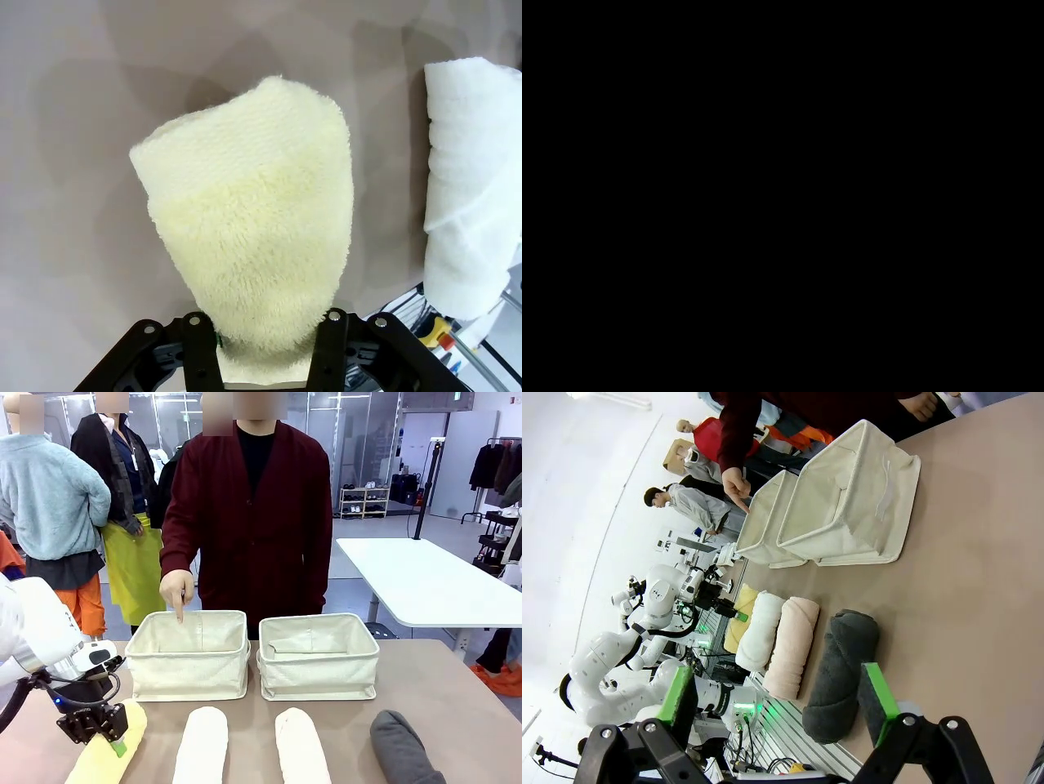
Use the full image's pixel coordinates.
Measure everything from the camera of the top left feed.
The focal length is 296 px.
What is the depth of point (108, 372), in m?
0.07
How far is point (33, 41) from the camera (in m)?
0.10
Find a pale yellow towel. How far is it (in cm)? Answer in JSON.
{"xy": [253, 237], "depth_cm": 9.3}
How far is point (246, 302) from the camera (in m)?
0.10
